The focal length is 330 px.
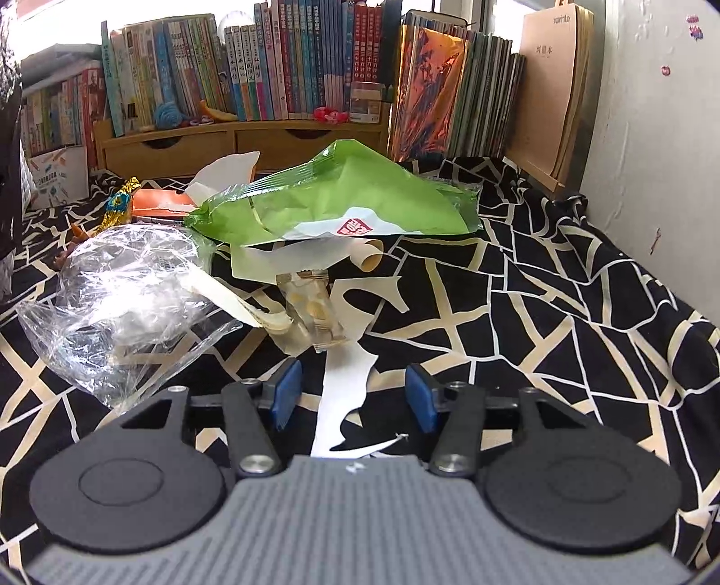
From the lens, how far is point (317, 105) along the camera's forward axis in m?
0.489

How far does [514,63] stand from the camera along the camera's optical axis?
39.9 cm

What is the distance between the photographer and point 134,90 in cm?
41.2

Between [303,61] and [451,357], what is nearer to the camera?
[451,357]

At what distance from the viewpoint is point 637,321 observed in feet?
0.671

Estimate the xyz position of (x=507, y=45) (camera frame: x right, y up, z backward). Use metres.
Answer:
(0.246, 0.389, -0.397)

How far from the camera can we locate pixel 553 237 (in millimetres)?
335

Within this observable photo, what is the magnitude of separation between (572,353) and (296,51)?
538 mm

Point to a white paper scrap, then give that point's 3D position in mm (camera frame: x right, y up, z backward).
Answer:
(344, 396), at (-5, -53, -154)

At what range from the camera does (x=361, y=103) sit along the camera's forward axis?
0.453m

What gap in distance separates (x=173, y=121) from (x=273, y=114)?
163 millimetres

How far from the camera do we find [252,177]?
0.371 meters

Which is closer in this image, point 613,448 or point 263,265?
point 613,448

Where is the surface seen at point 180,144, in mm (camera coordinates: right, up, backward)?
(-273, 222, -441)

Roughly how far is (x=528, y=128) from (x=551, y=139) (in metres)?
0.070

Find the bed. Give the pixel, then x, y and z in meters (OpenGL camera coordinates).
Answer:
(562, 315), at (0.157, -0.022, -0.220)

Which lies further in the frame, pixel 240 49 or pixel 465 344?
pixel 240 49

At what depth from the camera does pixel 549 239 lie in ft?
1.114

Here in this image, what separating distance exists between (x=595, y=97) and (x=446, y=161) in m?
0.257
